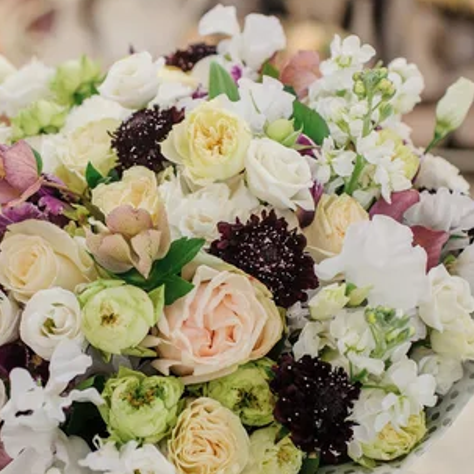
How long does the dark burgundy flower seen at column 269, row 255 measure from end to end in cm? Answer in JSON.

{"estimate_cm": 6.9}

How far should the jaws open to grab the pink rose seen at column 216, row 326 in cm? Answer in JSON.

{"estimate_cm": 8.0}

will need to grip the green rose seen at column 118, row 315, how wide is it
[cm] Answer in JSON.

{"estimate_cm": 4.5}

